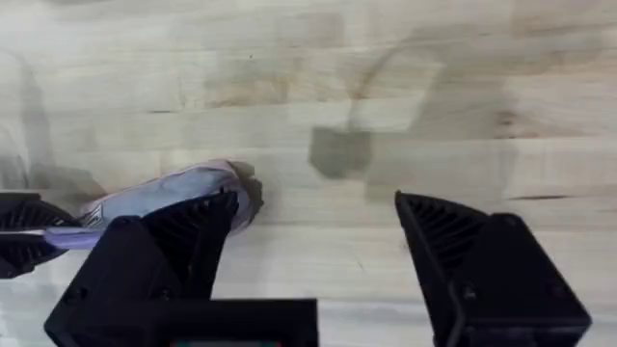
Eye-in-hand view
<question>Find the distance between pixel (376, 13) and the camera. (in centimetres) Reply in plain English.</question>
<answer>Relative to the camera, pixel (376, 13) sits at a depth of 33.8 cm.</answer>
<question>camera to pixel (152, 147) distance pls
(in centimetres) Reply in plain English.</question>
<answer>Looking through the camera, pixel (152, 147) is about 41.4 cm away.</answer>
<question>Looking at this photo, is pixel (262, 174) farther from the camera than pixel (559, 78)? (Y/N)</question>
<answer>Y</answer>
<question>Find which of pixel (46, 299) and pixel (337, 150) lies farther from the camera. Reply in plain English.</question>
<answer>Depth comparison of pixel (46, 299) and pixel (337, 150): the farther is pixel (46, 299).</answer>
